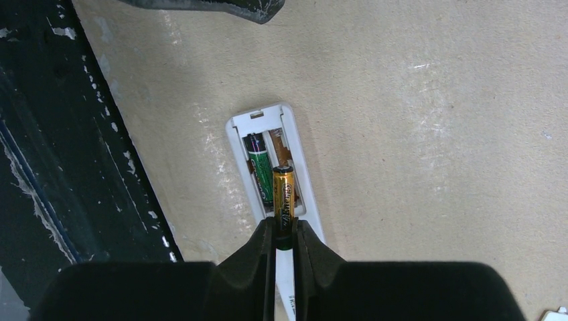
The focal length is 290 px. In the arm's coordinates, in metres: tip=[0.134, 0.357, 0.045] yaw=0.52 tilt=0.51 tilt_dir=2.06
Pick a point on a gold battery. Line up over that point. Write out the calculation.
Gold battery: pixel (282, 190)
Spot straight below the gripper: (285, 190)
Offset right in the image ~ -0.001 m
Offset up in the image ~ 0.016 m
Image right, in the arm's axes = (cos(yaw), sin(yaw)) = (cos(0.52), sin(0.52)) = (0.868, 0.497)
Image up, in the arm's axes = (-sin(yaw), cos(yaw)) = (-0.497, 0.868)
Move = offset right * image right + offset up * image up = -0.001 * (0.868, 0.497) + 0.016 * (-0.497, 0.868) = (-0.009, 0.013) m
New position = tip + move = (0.134, 0.357) + (-0.009, 0.013) = (0.125, 0.370) m
Length of the move = sqrt((-0.009)**2 + 0.013**2) = 0.016 m
Lined up already (within 0.02 m)? 0.016 < 0.02, so yes
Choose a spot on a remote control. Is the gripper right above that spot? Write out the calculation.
Remote control: pixel (236, 143)
Spot straight below the gripper: (285, 190)
Offset right in the image ~ -0.025 m
Offset up in the image ~ 0.035 m
Image right, in the arm's axes = (cos(yaw), sin(yaw)) = (cos(0.52), sin(0.52)) = (0.868, 0.497)
Image up, in the arm's axes = (-sin(yaw), cos(yaw)) = (-0.497, 0.868)
Move = offset right * image right + offset up * image up = -0.025 * (0.868, 0.497) + 0.035 * (-0.497, 0.868) = (-0.039, 0.018) m
New position = tip + move = (0.134, 0.357) + (-0.039, 0.018) = (0.095, 0.375) m
Length of the move = sqrt((-0.039)**2 + 0.018**2) = 0.043 m
Lined up (within 0.02 m)? 0.043 >= 0.02, so no
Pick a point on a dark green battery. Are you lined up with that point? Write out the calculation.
Dark green battery: pixel (260, 170)
Spot straight below the gripper: (285, 190)
Offset right in the image ~ -0.013 m
Offset up in the image ~ 0.019 m
Image right, in the arm's axes = (cos(yaw), sin(yaw)) = (cos(0.52), sin(0.52)) = (0.868, 0.497)
Image up, in the arm's axes = (-sin(yaw), cos(yaw)) = (-0.497, 0.868)
Move = offset right * image right + offset up * image up = -0.013 * (0.868, 0.497) + 0.019 * (-0.497, 0.868) = (-0.021, 0.010) m
New position = tip + move = (0.134, 0.357) + (-0.021, 0.010) = (0.113, 0.367) m
Length of the move = sqrt((-0.021)**2 + 0.010**2) = 0.023 m
Lined up (within 0.02 m)? 0.023 >= 0.02, so no
